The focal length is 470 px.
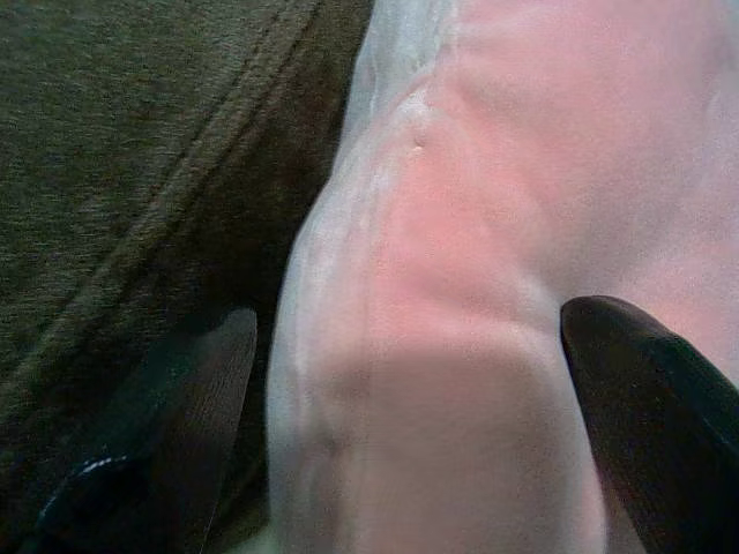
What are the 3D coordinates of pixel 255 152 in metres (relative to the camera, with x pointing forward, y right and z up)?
(0.137, -0.033, 0.036)

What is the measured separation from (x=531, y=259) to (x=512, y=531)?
0.050m

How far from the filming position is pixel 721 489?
0.062 m

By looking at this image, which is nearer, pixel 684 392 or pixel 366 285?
pixel 684 392

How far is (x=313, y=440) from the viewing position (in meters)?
0.087

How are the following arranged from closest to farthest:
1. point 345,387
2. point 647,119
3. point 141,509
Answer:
point 141,509, point 345,387, point 647,119

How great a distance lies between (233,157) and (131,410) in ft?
0.279

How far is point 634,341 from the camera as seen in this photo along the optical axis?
0.078m

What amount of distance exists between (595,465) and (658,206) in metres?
0.062

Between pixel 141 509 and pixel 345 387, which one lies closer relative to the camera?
pixel 141 509

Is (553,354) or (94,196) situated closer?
(553,354)

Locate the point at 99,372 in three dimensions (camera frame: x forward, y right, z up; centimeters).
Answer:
(11.1, -6.3, -2.2)

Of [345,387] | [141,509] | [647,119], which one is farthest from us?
[647,119]

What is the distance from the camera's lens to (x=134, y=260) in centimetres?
11.6

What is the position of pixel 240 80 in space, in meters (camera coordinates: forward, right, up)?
(0.136, -0.037, 0.057)

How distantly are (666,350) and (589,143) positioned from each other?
0.160ft

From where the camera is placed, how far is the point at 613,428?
0.080m

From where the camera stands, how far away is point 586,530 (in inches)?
3.28

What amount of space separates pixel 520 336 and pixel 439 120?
0.155ft

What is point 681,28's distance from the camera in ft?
0.373

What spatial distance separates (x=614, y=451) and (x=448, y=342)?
0.109ft

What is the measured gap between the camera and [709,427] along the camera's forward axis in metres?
0.063

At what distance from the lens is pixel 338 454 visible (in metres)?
0.082
